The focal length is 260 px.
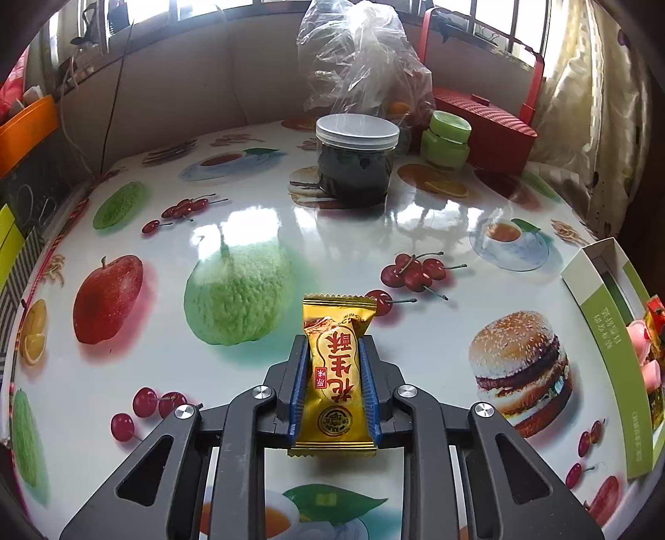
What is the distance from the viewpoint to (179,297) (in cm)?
14.6

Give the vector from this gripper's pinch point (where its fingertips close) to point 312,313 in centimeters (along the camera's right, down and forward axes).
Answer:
(-0.8, -1.8, -0.9)

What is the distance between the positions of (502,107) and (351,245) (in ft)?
2.001

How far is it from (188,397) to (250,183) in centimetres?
19.4

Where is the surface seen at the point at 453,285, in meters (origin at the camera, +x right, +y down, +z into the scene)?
(0.083, 0.005, 0.159)

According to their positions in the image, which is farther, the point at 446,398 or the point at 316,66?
the point at 316,66

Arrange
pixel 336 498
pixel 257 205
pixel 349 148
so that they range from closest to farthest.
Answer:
pixel 336 498, pixel 349 148, pixel 257 205

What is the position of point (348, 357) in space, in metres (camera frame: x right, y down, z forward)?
(0.008, 0.033, 0.105)

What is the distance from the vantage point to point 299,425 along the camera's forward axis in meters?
0.077

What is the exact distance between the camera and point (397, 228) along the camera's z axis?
0.625 feet

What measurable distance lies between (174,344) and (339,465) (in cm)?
11.2

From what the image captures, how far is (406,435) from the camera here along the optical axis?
0.065 meters

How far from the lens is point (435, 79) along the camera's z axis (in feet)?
1.133

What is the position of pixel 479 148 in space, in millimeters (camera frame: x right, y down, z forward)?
(197, -173, 263)

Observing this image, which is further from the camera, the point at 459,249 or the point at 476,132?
the point at 476,132

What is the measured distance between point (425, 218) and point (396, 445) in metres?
0.180

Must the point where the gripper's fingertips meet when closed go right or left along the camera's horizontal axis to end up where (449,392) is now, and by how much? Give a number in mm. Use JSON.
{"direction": "right", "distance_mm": 64}

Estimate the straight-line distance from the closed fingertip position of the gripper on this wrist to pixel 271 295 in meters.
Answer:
0.048

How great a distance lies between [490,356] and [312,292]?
11.7 centimetres

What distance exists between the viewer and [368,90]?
0.720 feet

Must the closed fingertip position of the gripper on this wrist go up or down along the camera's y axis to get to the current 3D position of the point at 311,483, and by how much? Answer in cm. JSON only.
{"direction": "down", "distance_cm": 5.9}

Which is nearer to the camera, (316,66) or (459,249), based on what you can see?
(459,249)

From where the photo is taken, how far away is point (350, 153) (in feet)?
0.596

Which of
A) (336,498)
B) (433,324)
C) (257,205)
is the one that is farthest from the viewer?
(257,205)

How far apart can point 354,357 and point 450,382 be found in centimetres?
6.1

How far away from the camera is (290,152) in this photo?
270 mm

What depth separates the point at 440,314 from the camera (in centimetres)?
14.5
